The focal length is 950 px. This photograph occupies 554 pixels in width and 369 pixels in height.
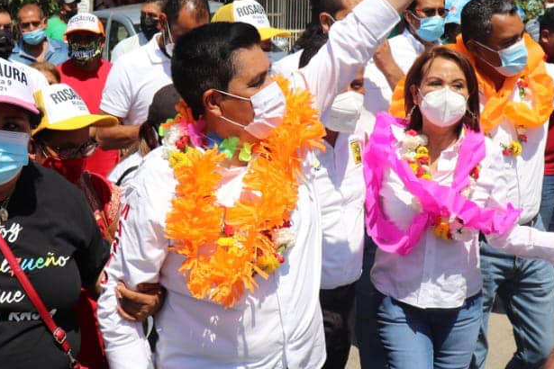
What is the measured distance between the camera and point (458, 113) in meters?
3.73

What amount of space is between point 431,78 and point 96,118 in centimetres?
134

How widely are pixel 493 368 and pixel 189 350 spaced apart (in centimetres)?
324

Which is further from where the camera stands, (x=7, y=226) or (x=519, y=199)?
(x=519, y=199)

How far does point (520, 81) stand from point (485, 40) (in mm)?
257

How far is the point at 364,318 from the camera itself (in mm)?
3972

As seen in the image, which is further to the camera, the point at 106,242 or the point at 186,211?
the point at 106,242

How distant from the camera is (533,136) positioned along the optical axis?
4.26 meters

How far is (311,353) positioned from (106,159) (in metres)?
2.62

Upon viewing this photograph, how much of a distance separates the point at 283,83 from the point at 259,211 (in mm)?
440

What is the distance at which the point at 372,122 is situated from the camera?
470cm

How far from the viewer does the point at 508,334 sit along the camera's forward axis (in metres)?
6.18

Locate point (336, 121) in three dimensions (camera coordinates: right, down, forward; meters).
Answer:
(0.25, -0.26, 3.92)

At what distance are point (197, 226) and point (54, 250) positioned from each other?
49 cm

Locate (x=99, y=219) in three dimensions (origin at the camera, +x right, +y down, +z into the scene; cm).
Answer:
(-66, 13, 360)

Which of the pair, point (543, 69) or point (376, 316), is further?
point (543, 69)

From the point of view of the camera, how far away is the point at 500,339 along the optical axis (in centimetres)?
608

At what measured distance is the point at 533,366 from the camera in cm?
419

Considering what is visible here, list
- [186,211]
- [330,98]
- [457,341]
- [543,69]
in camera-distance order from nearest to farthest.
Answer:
[186,211] → [330,98] → [457,341] → [543,69]

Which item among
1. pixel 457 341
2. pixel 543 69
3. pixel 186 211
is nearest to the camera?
pixel 186 211

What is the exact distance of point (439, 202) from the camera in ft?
11.8

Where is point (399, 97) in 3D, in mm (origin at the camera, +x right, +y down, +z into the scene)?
(543, -385, 4195)

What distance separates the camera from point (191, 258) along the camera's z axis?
2711mm
